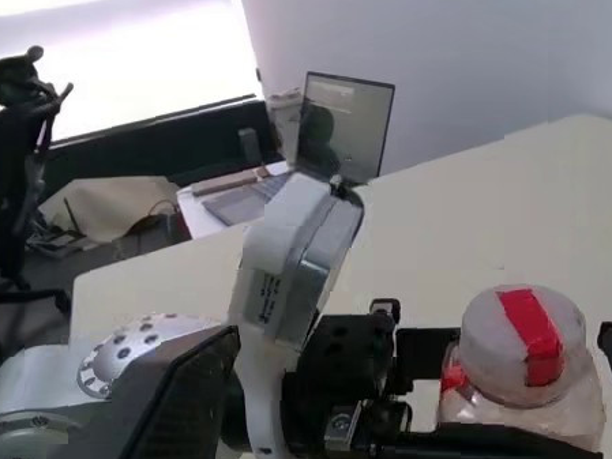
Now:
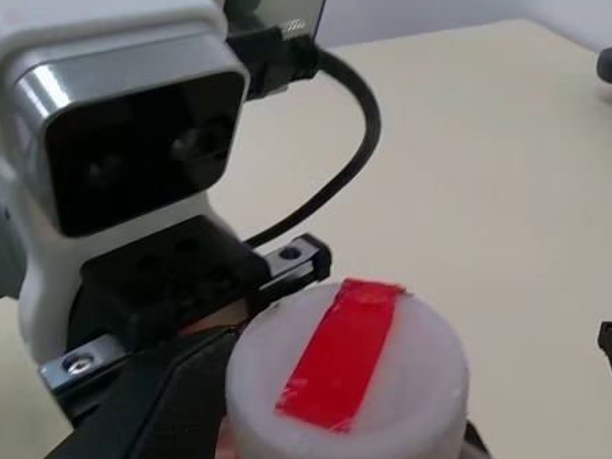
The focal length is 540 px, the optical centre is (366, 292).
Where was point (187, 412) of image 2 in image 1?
on the gripper
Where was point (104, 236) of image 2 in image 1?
out of view
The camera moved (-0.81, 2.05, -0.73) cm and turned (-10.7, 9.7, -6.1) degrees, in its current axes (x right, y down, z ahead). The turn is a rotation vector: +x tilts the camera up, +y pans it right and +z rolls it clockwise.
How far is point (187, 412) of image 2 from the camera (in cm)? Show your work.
Match in image 1: it moves with the camera, so can't triangulate
Depth by eye ≈ 7.6 cm
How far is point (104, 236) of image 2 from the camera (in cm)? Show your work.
Match in image 1: out of view, so can't triangulate
Depth by eye ≈ 12.8 cm
